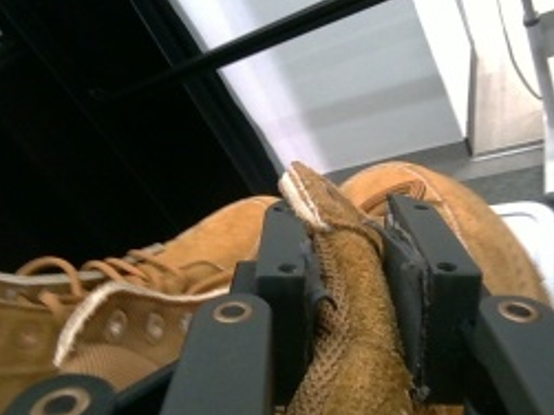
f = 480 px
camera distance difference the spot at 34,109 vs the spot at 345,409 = 4.0 feet
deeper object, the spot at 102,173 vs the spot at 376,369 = the spot at 102,173
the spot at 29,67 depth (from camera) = 4.2 feet
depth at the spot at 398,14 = 4.7 feet
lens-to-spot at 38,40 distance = 4.1 feet
